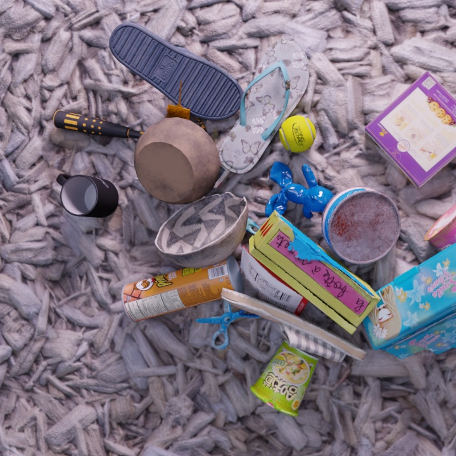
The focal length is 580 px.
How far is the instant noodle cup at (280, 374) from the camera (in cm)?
103.8
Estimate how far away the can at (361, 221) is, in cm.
100.4
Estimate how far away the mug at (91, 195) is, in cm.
112.6
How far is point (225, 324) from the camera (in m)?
1.067
